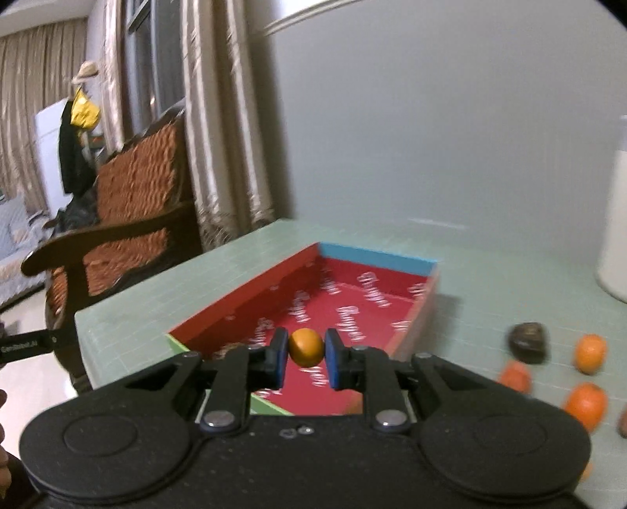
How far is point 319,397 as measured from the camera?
0.222 meters

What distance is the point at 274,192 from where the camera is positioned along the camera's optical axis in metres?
0.795

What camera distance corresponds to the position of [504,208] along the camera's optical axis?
0.426 meters

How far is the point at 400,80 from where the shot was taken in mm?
459

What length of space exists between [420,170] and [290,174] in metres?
0.344

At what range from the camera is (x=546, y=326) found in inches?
9.52

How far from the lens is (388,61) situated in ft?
1.492

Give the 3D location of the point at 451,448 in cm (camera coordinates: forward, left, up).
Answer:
(4.3, -2.8, -3.5)

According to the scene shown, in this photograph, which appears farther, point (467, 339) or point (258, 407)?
point (467, 339)

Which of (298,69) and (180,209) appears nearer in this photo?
(298,69)

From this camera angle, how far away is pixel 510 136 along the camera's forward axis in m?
0.369

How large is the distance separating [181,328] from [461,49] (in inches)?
23.49

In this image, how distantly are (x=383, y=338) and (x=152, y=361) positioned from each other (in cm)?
24.6

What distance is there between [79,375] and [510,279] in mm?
1001

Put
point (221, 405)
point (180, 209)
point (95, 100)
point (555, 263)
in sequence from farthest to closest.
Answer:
point (95, 100) > point (180, 209) > point (555, 263) > point (221, 405)

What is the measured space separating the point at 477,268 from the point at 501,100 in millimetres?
297

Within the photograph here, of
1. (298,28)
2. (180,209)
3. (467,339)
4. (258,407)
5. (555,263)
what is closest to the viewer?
(258,407)

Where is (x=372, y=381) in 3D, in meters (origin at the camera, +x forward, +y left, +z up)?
(0.074, -0.018, -0.032)

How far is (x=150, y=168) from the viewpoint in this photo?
926 mm

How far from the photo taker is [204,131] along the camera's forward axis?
64.8cm

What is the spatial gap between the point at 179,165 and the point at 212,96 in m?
0.266

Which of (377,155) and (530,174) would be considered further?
(377,155)

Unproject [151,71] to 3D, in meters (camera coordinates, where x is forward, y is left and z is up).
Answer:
(1.439, 1.039, 1.311)
